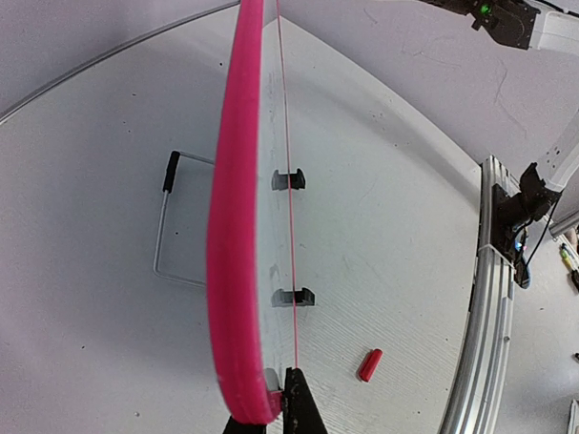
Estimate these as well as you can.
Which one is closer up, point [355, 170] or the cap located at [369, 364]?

The cap located at [369, 364], I think.

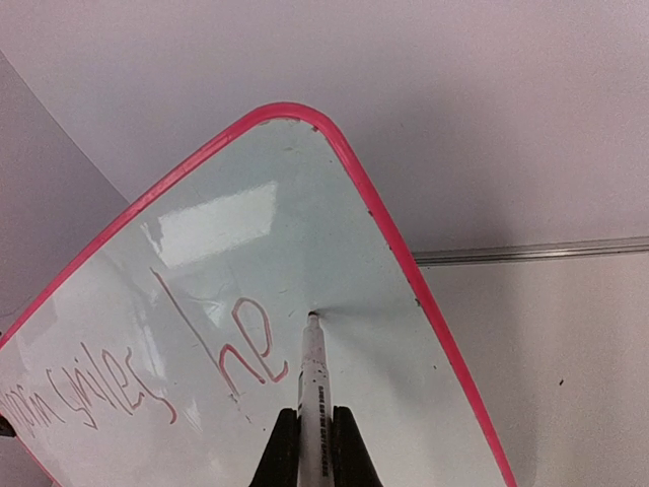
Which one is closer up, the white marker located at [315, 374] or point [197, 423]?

The white marker located at [315, 374], I think.

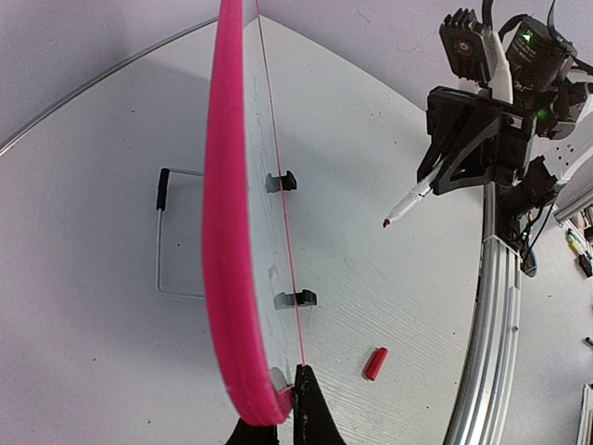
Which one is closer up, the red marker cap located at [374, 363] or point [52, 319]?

Point [52, 319], I think.

